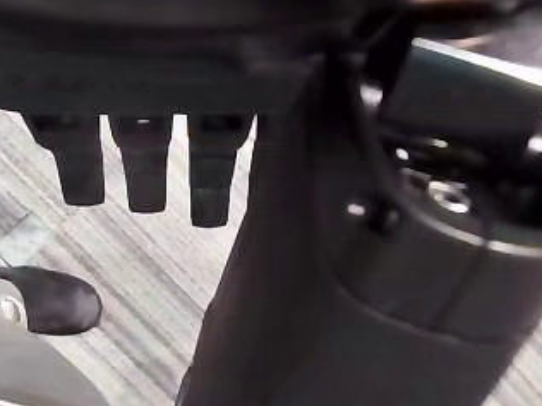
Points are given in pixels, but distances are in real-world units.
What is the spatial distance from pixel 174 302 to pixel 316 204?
60.1cm

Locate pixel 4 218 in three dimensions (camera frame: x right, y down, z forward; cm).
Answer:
(-30.6, 1.7, 55.6)

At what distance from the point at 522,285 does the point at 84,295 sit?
0.589 meters

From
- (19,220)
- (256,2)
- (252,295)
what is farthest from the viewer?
(19,220)

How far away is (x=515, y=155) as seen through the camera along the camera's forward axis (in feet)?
0.204

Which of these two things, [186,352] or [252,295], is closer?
[252,295]

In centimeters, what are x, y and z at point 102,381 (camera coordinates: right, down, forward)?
(-20.5, 21.7, 59.2)

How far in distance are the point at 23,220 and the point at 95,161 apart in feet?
1.610

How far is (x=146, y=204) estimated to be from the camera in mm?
170

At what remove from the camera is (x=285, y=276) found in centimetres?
6.9

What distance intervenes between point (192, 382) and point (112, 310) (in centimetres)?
55.1

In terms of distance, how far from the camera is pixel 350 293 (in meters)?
0.062

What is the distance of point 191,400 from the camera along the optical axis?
0.090 m

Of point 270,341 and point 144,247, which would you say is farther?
point 144,247

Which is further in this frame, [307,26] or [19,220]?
[19,220]

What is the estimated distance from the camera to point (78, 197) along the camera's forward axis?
15.0 centimetres

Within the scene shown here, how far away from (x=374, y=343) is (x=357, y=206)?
0.017 m

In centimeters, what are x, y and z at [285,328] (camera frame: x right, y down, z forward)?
(0.2, 1.7, 6.9)

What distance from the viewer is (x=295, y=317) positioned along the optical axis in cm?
6.8

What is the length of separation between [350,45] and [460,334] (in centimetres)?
3.6

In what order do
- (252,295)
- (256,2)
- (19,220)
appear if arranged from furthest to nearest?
(19,220) > (252,295) > (256,2)

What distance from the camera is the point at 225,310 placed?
0.083 meters

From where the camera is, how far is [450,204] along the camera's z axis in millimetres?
58
